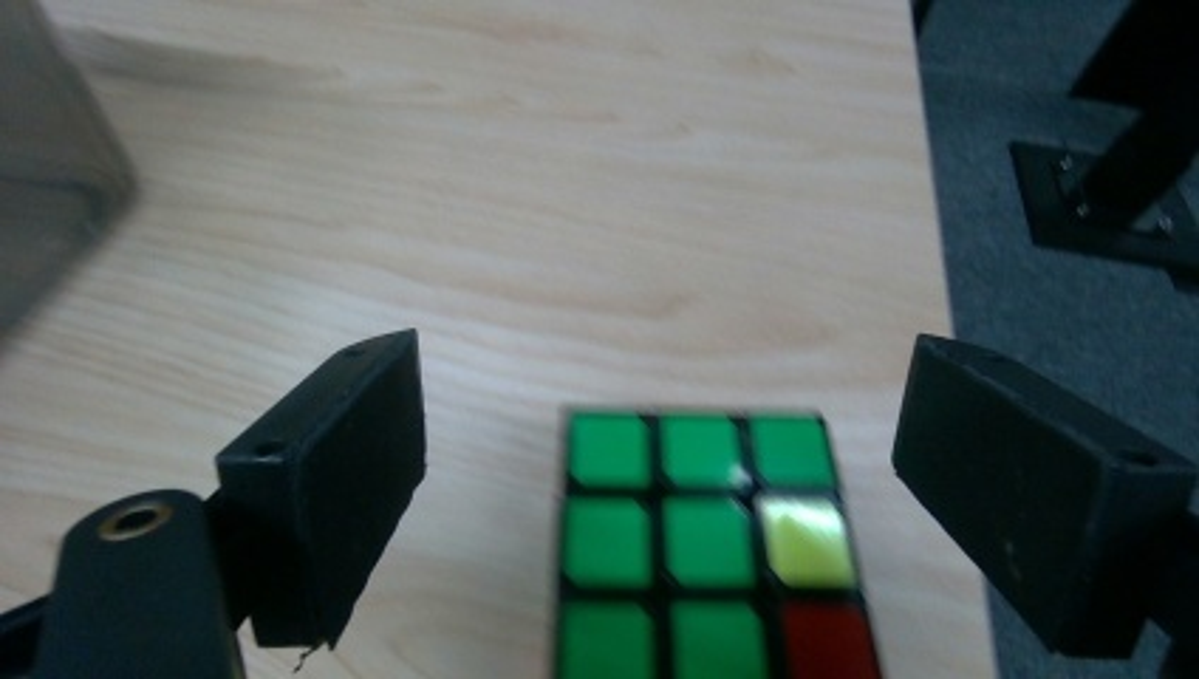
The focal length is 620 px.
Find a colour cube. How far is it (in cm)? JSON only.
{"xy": [711, 592], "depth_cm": 10.8}
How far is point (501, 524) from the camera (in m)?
0.171
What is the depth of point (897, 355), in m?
0.209
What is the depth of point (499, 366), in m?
0.201
